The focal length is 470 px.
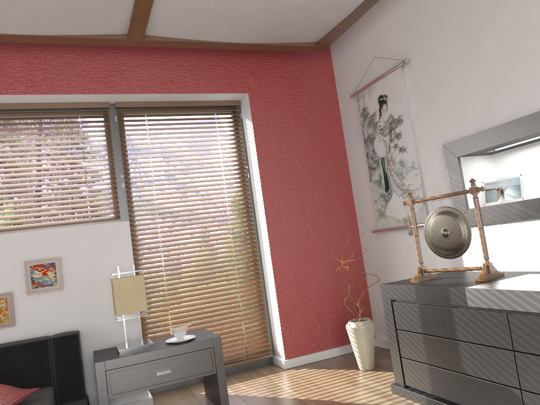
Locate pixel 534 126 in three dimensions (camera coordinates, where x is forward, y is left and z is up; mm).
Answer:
(2280, -1289, 371)

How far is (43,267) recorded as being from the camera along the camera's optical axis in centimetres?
286

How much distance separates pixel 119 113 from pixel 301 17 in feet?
4.90

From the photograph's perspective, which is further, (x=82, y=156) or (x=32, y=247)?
(x=82, y=156)

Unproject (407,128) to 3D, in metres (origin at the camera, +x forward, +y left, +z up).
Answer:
(3.13, -0.92, 0.49)

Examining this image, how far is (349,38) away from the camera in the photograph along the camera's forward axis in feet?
12.1

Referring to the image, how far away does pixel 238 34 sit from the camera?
316 centimetres

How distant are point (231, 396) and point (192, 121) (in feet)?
6.70

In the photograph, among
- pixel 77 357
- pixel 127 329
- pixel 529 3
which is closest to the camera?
pixel 529 3

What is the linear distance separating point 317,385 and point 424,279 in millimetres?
997

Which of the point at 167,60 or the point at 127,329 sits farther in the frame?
the point at 167,60

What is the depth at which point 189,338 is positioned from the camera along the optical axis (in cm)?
280

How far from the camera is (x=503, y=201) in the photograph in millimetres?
2615

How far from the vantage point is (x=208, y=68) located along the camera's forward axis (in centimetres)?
354

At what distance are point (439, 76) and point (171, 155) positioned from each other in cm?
195

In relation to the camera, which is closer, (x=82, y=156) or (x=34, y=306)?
(x=34, y=306)

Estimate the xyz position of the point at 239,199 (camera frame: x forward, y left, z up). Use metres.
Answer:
(3.69, 0.24, 0.03)

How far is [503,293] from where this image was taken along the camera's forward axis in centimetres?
188

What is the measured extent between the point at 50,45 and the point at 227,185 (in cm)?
158

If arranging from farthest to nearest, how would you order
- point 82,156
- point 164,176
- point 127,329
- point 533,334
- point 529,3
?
point 164,176
point 82,156
point 127,329
point 529,3
point 533,334

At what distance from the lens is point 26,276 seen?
2.81 metres

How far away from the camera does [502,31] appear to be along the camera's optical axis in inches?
95.1

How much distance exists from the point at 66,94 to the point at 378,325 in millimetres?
2857
